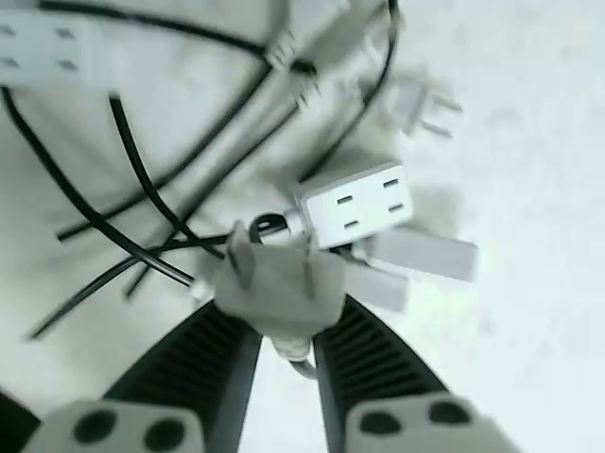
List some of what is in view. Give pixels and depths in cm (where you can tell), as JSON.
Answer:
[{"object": "white outlet block", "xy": [358, 202], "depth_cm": 19.0}, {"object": "white two-prong plug", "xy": [279, 284]}]

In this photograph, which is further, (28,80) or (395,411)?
(28,80)

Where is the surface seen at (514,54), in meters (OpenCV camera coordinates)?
(0.092, -0.078, 0.193)

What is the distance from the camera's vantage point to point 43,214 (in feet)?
0.68

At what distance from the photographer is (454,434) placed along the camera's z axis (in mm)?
70

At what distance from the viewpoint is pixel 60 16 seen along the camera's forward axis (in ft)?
0.57

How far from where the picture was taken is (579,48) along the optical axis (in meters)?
0.19

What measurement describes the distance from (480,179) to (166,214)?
0.508 ft

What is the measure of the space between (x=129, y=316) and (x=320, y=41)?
17.0 cm

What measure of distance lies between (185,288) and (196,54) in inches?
4.57

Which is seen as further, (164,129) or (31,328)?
(31,328)

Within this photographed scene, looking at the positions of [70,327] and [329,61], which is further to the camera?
[70,327]

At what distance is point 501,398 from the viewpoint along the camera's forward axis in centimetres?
26.5

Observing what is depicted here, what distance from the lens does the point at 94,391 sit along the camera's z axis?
0.806 feet

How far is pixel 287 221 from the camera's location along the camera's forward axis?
197mm

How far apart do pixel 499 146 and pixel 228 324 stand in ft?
0.54

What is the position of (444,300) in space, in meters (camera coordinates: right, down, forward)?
(0.074, 0.041, 0.237)

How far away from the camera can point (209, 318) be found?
108 millimetres
